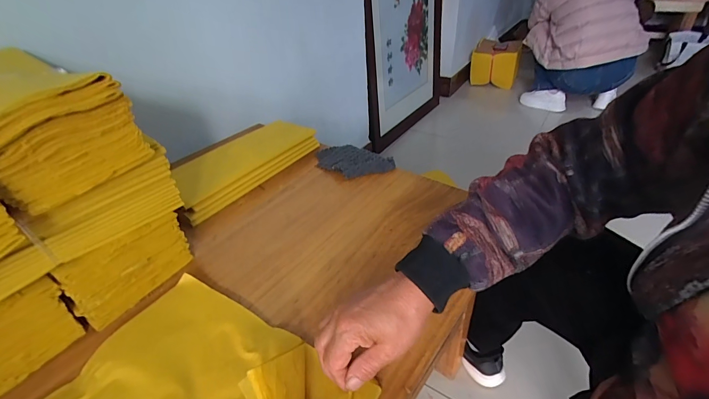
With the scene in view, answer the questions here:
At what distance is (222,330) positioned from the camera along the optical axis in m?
0.406

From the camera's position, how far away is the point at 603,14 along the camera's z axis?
1.547 meters

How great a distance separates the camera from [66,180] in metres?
0.362

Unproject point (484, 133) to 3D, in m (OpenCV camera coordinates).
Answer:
(0.743, -0.378, 1.977)

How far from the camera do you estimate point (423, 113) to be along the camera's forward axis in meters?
1.967

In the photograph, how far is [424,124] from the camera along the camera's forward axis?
6.255ft

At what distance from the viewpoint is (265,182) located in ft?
2.199

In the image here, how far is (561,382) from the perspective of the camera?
30.13 inches

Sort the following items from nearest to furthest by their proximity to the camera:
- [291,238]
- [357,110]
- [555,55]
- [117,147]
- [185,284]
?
[117,147], [185,284], [291,238], [357,110], [555,55]

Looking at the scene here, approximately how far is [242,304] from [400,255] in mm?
220

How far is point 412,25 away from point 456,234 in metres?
1.637

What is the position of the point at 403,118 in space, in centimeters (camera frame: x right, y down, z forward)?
(25.6, -42.6, 181.6)

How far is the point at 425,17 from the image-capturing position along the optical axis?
1.770m

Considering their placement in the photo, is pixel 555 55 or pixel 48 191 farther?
pixel 555 55

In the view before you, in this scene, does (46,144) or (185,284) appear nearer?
(46,144)

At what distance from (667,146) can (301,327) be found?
38.1 cm

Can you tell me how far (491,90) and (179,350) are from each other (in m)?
2.347

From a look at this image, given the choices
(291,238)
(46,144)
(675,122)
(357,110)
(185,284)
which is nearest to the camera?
(675,122)

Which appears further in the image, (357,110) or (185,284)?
(357,110)

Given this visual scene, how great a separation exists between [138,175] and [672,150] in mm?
523

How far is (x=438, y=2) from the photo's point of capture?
6.003 ft

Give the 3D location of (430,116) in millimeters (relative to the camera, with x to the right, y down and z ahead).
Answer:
(433, -472, 1975)

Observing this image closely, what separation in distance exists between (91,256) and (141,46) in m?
0.509
